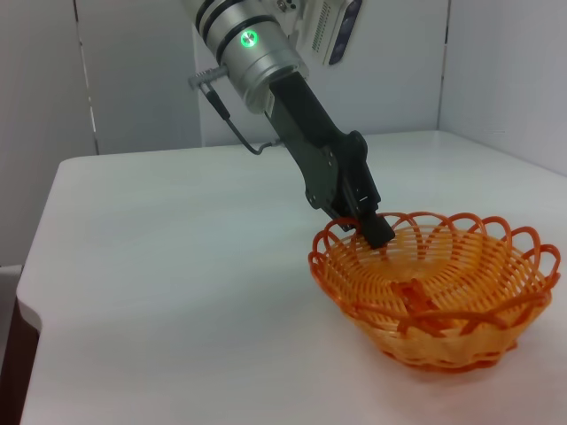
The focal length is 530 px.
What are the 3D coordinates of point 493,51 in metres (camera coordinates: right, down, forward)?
(0.290, -0.231, 0.770)

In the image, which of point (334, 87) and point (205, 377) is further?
point (334, 87)

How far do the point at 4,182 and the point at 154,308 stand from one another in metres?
0.846

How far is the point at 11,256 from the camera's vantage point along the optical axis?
112.4cm

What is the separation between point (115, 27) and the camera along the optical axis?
1.014m

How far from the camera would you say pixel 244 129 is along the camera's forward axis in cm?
84.4

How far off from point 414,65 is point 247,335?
0.653 metres

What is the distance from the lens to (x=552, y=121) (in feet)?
2.220

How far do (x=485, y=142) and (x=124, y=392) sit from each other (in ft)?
2.189

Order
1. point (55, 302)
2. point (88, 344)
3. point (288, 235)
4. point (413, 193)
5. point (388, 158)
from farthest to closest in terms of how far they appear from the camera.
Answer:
point (388, 158)
point (413, 193)
point (288, 235)
point (55, 302)
point (88, 344)

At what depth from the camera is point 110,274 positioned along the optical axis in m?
0.433

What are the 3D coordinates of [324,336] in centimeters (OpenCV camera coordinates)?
(2.3, 7.9, 34.8)

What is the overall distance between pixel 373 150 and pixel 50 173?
67.4 centimetres

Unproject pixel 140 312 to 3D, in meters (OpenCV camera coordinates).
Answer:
(-0.104, 0.069, 0.377)

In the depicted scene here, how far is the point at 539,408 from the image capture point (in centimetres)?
28.4

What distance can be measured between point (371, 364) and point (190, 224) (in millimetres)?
268

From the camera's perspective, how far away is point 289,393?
29.6 centimetres

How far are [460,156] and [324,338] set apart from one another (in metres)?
0.493

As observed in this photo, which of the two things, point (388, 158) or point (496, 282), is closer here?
point (496, 282)

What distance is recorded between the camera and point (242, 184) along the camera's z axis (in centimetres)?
64.8

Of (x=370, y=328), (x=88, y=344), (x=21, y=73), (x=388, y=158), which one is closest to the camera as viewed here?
(x=370, y=328)

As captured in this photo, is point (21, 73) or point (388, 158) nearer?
point (388, 158)

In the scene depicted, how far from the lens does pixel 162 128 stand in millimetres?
1095
